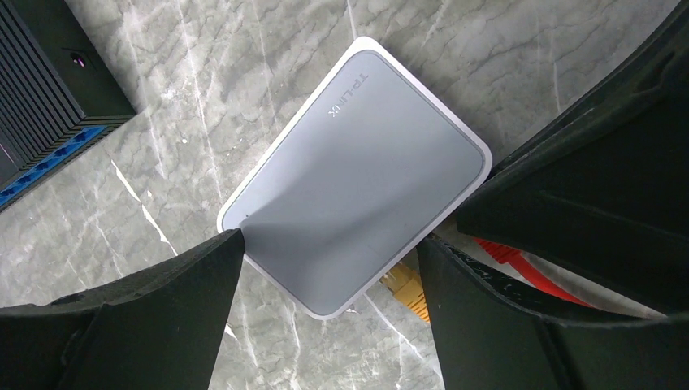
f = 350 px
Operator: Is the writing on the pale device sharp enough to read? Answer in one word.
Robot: Yes
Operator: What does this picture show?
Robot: Two black gripper fingers are at a pale grey and white TP-Link device on a grey marbled surface, with yellow and red cable connectors and black objects nearby.
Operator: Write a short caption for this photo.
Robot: Gripper at a TP-Link device
Operator: Say which is nearer to the lens: point (227, 69) or the white TP-Link box near (358, 171). Tell me briefly.
Robot: Looks like the white TP-Link box near (358, 171).
